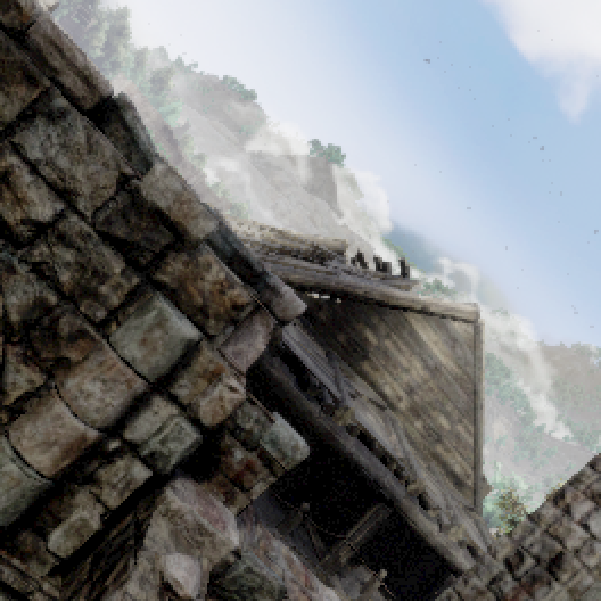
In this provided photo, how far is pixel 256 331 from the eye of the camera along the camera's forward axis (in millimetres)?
5962

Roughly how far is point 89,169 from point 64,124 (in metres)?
0.31

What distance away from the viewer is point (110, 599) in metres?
4.79

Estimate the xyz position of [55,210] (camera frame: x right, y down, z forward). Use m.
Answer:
(-1.64, -0.56, 5.12)

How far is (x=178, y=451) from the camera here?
18.2 ft

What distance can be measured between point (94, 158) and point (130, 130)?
325 millimetres

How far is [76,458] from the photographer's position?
17.2ft

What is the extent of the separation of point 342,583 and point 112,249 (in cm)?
1083

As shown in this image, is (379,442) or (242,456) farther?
(379,442)

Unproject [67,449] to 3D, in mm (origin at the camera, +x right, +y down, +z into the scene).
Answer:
(-1664, 1089, 5148)

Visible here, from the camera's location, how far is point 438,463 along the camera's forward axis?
17296 mm

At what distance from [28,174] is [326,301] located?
428 inches

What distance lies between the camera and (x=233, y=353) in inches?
223

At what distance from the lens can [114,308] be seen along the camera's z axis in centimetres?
531

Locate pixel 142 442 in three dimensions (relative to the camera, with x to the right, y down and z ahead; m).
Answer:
(-1.21, 1.12, 5.52)

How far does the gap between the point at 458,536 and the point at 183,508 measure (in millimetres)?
10975

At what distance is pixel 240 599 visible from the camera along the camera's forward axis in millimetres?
7065

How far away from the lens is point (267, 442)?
21.7 ft

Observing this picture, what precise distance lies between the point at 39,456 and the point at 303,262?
39.6ft
